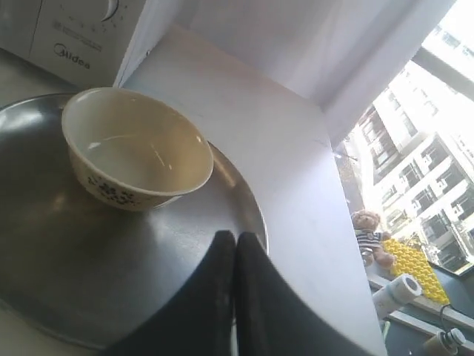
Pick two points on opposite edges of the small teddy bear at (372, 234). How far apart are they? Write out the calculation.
Actual size ≈ 27.9 cm
Edges: (366, 211), (382, 267)
Apparent size = √((382 - 366)² + (267 - 211)²) = 58 px
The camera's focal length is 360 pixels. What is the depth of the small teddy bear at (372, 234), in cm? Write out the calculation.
Depth = focal length × actual size / apparent size = 360 × 27.9 / 58 = 173.2 cm
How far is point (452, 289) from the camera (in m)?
1.82
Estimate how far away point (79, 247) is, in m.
0.27
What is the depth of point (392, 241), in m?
1.81
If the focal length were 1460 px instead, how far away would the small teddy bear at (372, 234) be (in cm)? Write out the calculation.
Depth = focal length × actual size / apparent size = 1460 × 27.9 / 58 = 702.3 cm
